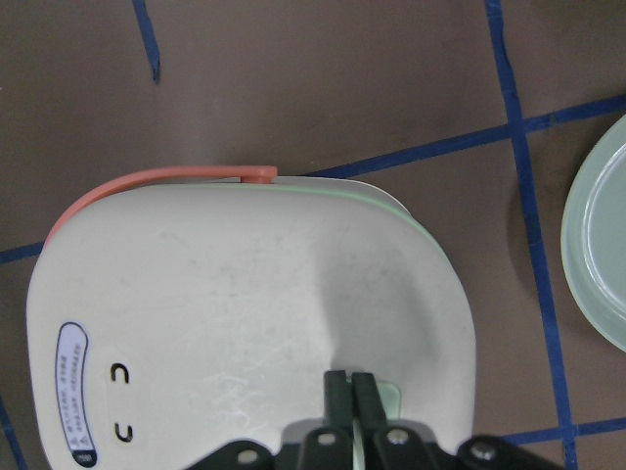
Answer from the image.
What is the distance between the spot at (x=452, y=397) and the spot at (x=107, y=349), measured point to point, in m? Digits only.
0.137
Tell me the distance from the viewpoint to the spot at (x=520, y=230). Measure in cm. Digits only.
33.0
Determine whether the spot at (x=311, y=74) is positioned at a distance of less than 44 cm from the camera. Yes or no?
yes
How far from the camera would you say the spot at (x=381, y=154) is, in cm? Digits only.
33.2
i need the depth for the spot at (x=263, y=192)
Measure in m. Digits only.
0.175
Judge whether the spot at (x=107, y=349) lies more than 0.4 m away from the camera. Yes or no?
no
